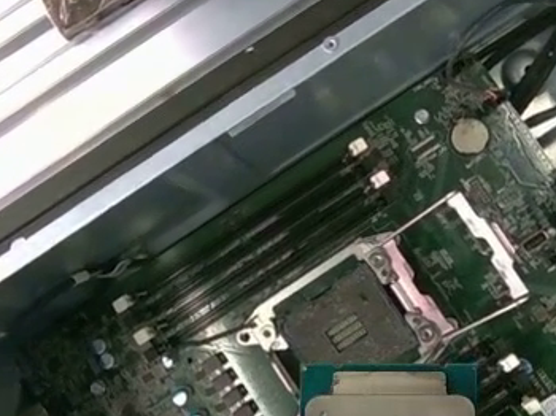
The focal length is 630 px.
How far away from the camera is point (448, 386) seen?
0.163 m

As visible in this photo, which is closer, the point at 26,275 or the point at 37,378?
the point at 26,275

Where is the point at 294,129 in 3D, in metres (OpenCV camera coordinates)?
(0.008, -0.036, 0.288)

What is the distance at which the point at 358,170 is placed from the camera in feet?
1.097

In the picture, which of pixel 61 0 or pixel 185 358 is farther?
pixel 61 0

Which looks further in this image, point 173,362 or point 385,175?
point 173,362

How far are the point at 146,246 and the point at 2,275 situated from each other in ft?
0.462

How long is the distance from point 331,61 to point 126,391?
0.754 ft

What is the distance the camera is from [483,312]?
0.325 meters

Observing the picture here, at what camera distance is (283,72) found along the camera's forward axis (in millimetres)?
199

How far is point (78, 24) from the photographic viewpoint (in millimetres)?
386

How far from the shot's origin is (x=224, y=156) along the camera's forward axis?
0.265 metres

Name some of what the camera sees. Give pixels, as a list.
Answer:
- cpu cover (485,243)

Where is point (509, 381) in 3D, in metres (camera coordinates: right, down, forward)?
(0.117, 0.088, 0.308)

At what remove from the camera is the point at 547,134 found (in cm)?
34.2

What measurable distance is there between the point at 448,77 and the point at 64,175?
0.203 m

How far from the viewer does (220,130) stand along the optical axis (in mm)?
201

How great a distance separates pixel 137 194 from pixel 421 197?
17.7 centimetres
